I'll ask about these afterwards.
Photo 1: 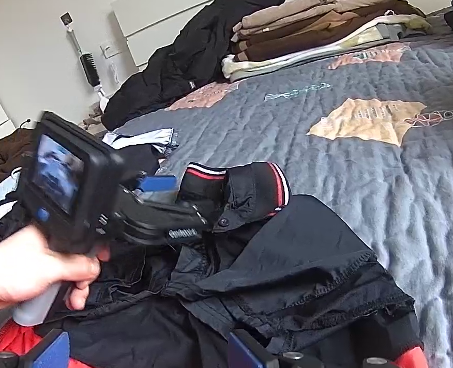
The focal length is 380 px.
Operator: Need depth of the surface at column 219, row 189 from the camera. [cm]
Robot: 52.0 cm
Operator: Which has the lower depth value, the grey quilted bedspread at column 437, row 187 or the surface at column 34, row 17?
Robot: the grey quilted bedspread at column 437, row 187
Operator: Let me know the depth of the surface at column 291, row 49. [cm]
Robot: 119.1 cm
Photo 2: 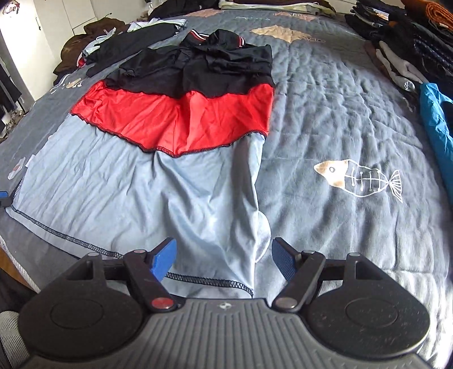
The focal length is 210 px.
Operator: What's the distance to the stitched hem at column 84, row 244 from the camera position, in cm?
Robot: 20.3 cm
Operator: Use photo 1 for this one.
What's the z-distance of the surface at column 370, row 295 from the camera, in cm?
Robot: 27.9 cm
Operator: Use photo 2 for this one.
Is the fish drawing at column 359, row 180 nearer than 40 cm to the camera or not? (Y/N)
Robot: Y
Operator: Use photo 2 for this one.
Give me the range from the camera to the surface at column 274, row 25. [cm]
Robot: 66.8 cm
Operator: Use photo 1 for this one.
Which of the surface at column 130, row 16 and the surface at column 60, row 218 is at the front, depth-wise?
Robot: the surface at column 60, row 218
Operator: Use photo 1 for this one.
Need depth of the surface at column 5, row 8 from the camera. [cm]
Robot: 188.2 cm
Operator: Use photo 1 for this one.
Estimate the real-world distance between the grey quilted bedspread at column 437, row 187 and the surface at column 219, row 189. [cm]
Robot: 28.4 cm
